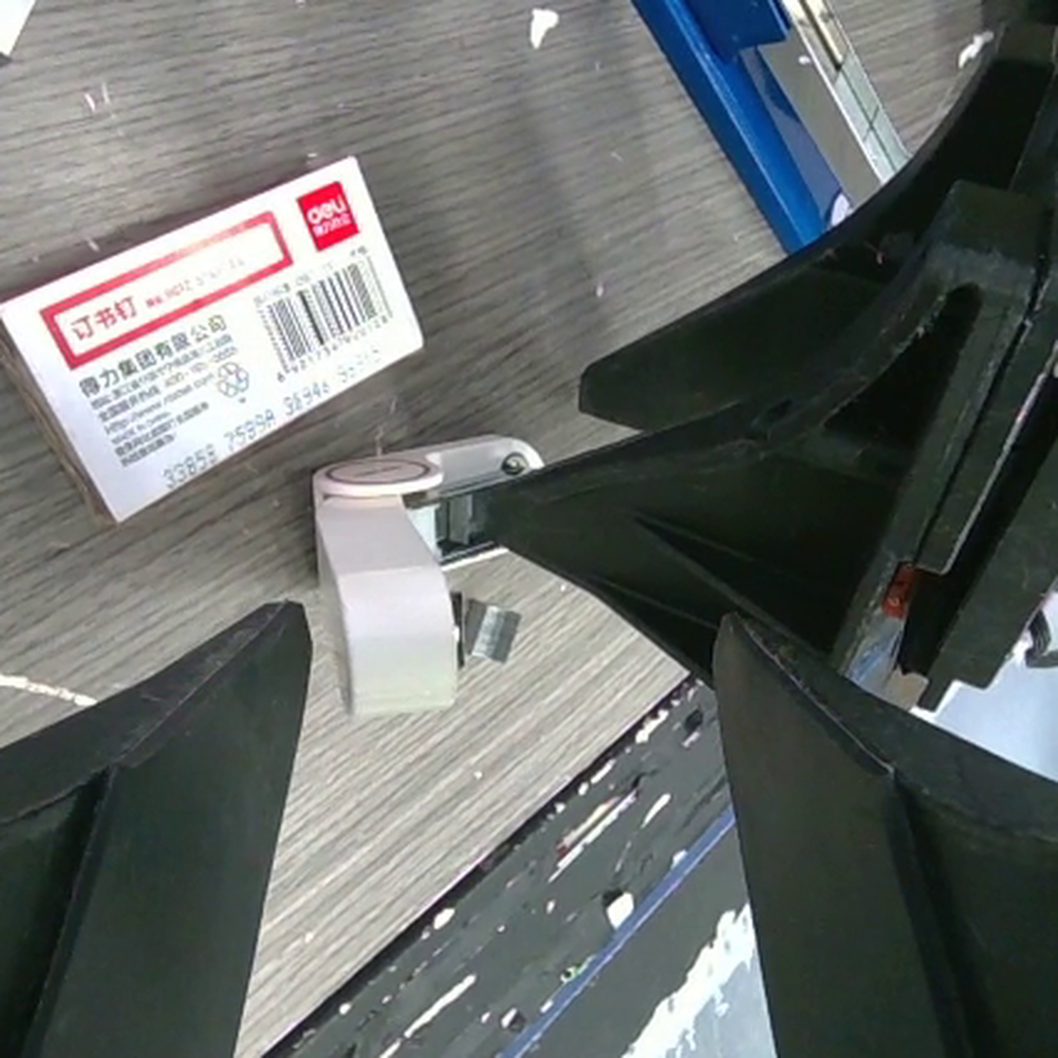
Roughly how long would you say the red-and-white box is? [millimetres]
Answer:
68
Not the length, the width: how wide is the red-and-white box? [millimetres]
Answer:
36
The red-and-white box is how far from the camera? [millimetres]
Answer:
157
